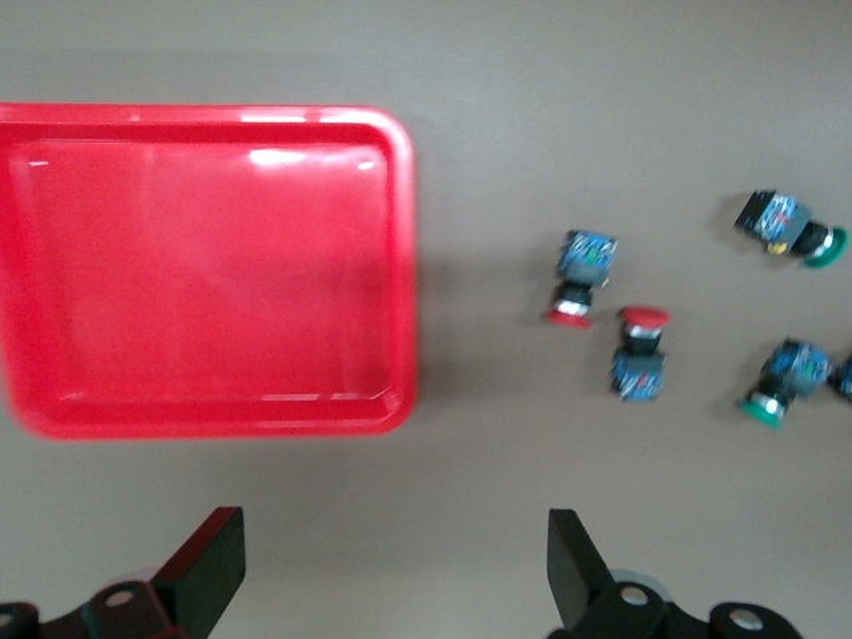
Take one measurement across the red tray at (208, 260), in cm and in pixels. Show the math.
Real span ≈ 26.3 cm
Edge pixels: (207, 107), (207, 435)
Span in pixels = 435 - 107 = 328 px
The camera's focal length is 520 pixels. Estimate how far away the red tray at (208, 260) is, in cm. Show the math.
Distance from the camera = focal length * real span / span in pixels = 520 * 26.3 / 328 = 41.7 cm
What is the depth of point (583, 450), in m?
0.492
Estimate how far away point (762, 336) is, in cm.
47.4
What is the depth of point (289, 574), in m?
0.508
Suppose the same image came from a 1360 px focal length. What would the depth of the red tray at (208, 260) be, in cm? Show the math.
Distance from the camera = focal length * real span / span in pixels = 1360 * 26.3 / 328 = 109.0 cm
